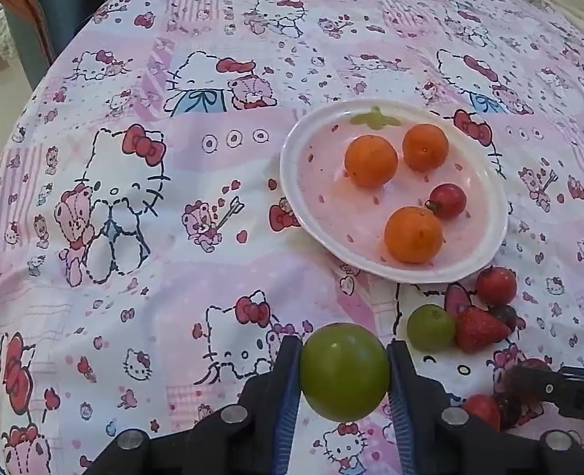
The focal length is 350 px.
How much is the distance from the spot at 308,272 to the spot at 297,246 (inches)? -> 0.9
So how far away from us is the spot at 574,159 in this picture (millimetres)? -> 308
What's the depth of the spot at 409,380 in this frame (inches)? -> 3.5
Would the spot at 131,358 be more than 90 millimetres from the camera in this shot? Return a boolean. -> true
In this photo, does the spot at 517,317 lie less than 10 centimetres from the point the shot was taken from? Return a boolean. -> false
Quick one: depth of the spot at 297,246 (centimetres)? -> 24.9
